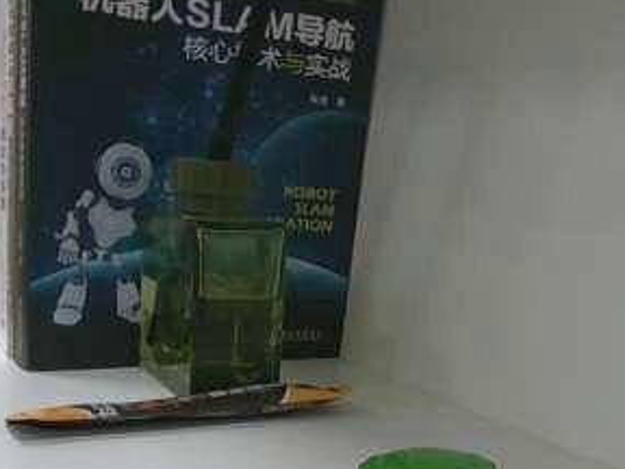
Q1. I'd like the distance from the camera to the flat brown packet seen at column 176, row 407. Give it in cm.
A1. approximately 37.4 cm

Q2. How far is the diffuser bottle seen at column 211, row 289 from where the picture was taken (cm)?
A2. approximately 40.3 cm

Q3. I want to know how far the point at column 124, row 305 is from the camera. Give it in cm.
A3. approximately 47.5 cm

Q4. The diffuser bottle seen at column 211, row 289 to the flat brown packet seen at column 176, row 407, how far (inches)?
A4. approximately 2.3 in

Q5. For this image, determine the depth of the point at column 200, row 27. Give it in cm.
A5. approximately 47.4 cm

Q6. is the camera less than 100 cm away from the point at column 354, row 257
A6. yes

